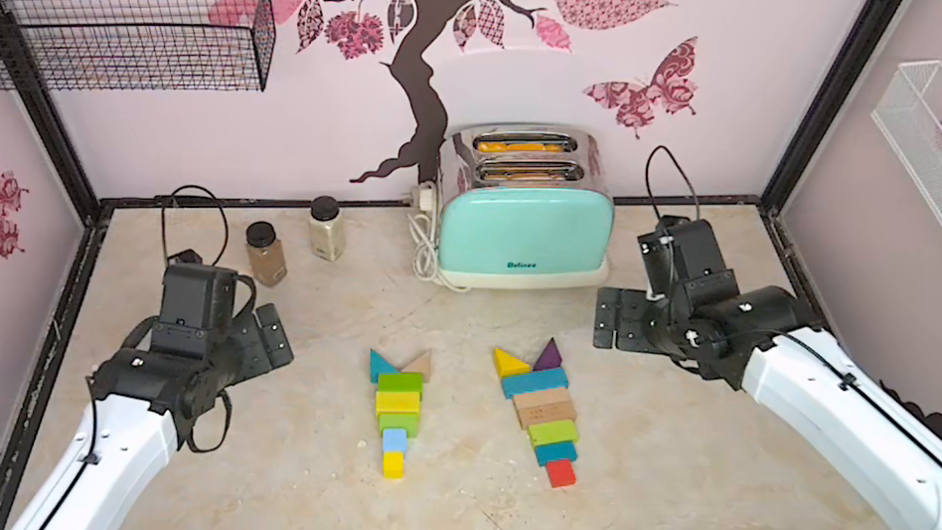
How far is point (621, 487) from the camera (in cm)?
91.9
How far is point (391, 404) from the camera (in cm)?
96.9
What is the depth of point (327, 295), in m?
1.124
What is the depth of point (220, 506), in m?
0.905
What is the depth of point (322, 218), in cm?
110.0
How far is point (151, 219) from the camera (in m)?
1.234
